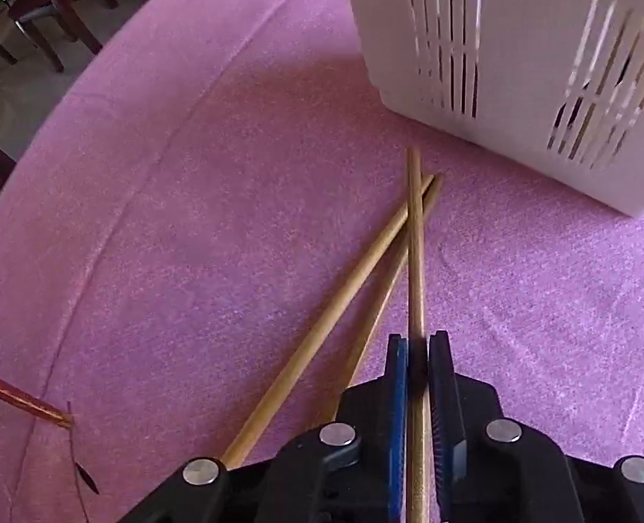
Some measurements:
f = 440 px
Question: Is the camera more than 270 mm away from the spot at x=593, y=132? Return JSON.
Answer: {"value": false}

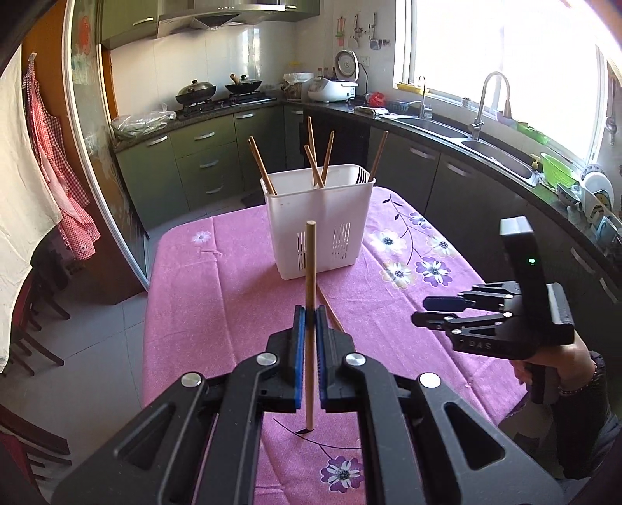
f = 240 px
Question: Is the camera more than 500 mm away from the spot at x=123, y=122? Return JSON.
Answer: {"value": true}

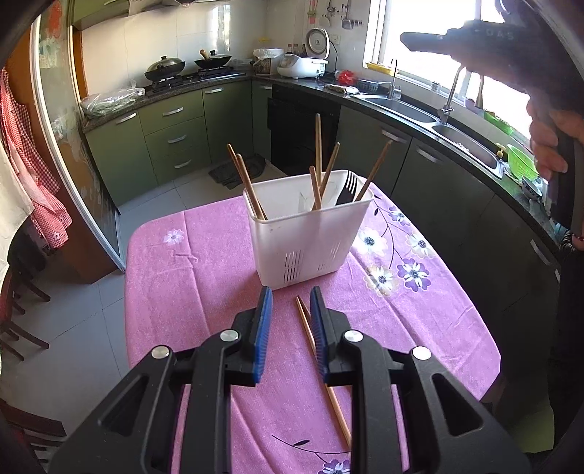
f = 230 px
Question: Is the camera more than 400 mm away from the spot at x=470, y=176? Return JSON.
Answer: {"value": true}

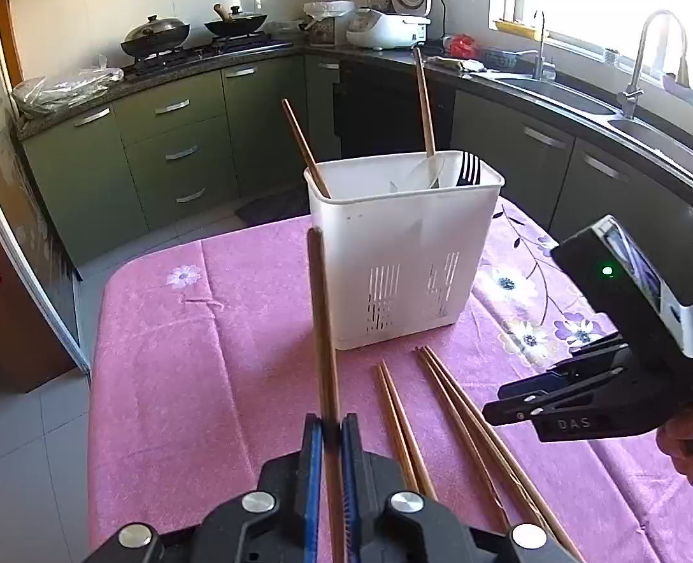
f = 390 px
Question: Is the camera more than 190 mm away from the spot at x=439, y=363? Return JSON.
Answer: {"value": true}

